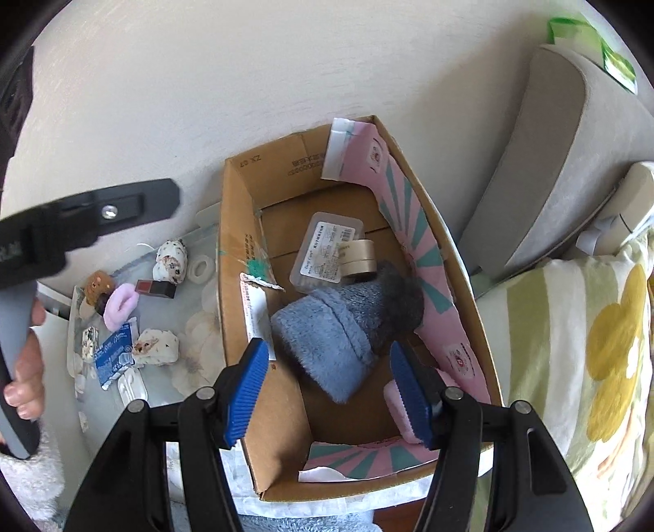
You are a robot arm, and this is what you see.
Query: What is the range offset of the spot at pixel (191, 174) behind the spot at pixel (419, 77)? A rough figure will do.
Result: Around 64 millimetres, I think.
Query: How far apart are the spot at pixel (149, 332) and the spot at pixel (419, 77) in real space, point to point? A rough figure will do.
Result: 448 millimetres
Query: Which one is deeper in the image, the spot at pixel (149, 332) or the spot at pixel (360, 299)?
Result: The spot at pixel (149, 332) is further.
Query: Measure the straight-line distance from the spot at pixel (245, 176) to the spot at pixel (504, 355). A rough figure will do.
Result: About 447 millimetres apart.
Query: Which of these two is further from the camera: the spot at pixel (263, 107), the spot at pixel (245, 176)?
Result: The spot at pixel (245, 176) is the farther one.
Query: What's the range from the camera to the spot at pixel (504, 355)? A rough figure will do.
Result: Roughly 311 millimetres.
Query: Report the point-to-point distance between the spot at pixel (263, 107) and the spot at pixel (360, 299). A rough figure will do.
Result: They're about 212 millimetres apart.
